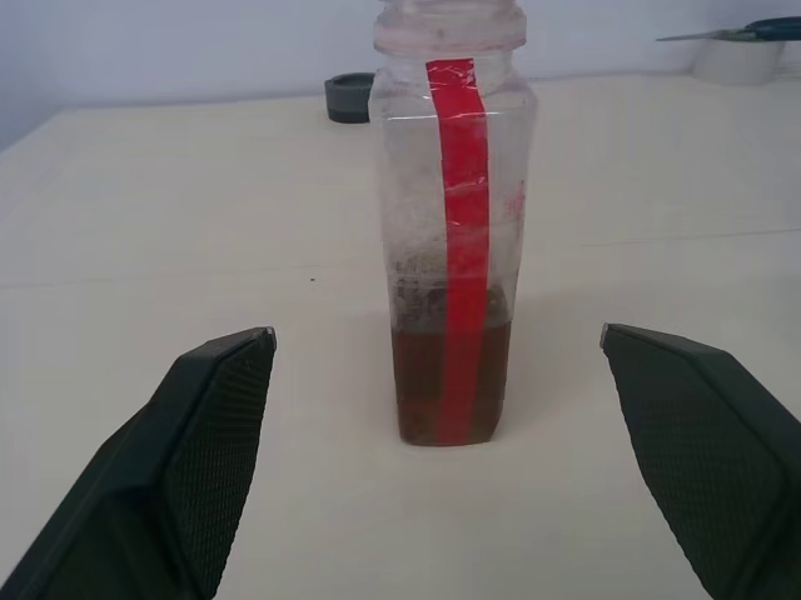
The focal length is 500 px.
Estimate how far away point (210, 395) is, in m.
0.070
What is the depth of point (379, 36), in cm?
14.0
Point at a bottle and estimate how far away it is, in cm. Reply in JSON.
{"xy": [452, 105], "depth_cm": 13.4}
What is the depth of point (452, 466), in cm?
19.0
